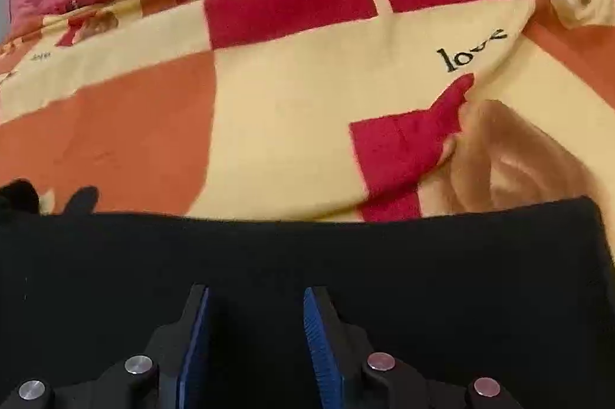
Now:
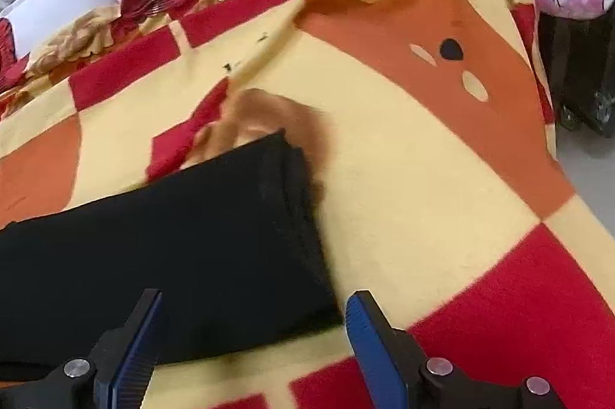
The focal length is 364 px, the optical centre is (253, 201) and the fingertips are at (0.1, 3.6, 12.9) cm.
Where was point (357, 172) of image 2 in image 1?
out of view
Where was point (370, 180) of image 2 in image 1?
out of view
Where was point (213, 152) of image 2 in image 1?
[462, 182]
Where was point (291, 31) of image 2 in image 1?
[521, 37]
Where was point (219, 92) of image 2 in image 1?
[459, 91]
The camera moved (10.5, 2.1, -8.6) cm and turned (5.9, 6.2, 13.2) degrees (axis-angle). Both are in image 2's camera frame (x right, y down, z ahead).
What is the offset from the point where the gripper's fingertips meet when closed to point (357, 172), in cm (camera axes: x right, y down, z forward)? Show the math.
In image 1: out of view, so can't triangulate
Estimated depth ≈ 18.5 cm
Right of the camera ≈ 5.4 cm
Down from the camera ≈ -1.6 cm
From the fingertips = (right, down, depth) - fingertips = (5.4, -1.6, 18.5) - (0.1, 3.6, 12.9) = (5.3, -5.2, 5.6) cm
Between the fingers? no
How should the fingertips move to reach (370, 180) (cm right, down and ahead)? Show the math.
In image 1: out of view, so can't triangulate
Estimated depth ≈ 17.8 cm
Right of the camera ≈ 5.9 cm
Down from the camera ≈ -1.1 cm
From the fingertips = (right, down, depth) - fingertips = (5.9, -1.1, 17.8) - (0.1, 3.6, 12.9) = (5.8, -4.7, 4.9) cm
Between the fingers? no
